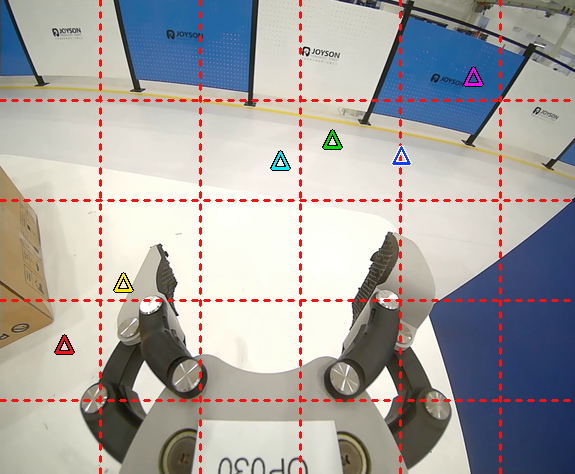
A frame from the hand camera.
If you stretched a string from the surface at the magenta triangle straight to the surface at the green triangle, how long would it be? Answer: Roughly 5.5 ft in a straight line.
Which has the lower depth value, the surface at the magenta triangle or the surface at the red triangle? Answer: That's the surface at the red triangle.
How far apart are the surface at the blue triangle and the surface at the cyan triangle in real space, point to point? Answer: I get 4.1 ft.
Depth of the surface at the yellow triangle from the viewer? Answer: About 1.0 ft from the camera.
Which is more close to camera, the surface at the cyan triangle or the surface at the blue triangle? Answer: The surface at the cyan triangle, I think.
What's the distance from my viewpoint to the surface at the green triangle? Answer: It's about 6.9 ft away.
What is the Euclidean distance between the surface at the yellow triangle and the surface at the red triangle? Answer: It's about 0.3 ft.
